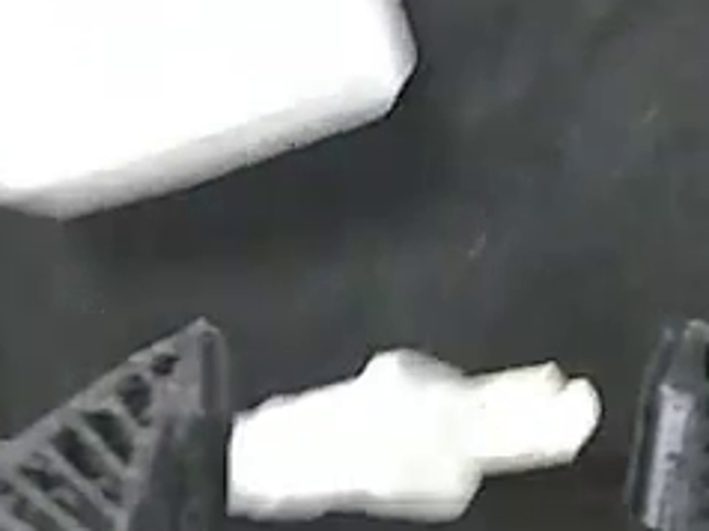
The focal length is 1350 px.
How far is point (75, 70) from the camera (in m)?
0.154
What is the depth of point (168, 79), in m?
0.151
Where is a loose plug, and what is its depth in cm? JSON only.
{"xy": [418, 437], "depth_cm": 14.8}
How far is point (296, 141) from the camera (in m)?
0.161
